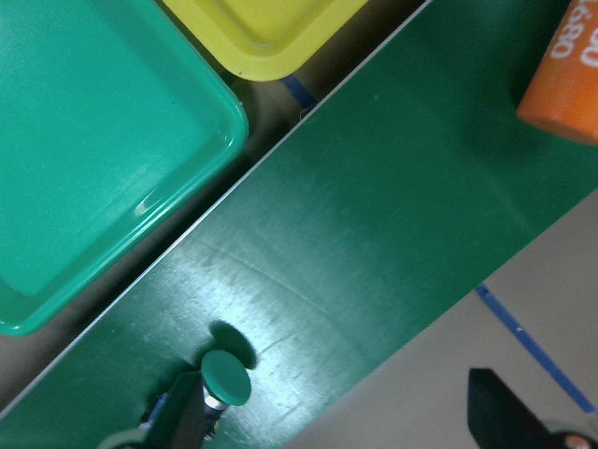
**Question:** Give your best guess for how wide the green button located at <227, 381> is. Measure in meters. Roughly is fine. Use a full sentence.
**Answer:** The green button located at <227, 381> measures 0.03 m across.

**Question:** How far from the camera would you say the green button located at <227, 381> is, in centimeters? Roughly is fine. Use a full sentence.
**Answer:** The green button located at <227, 381> is at a depth of 27 cm.

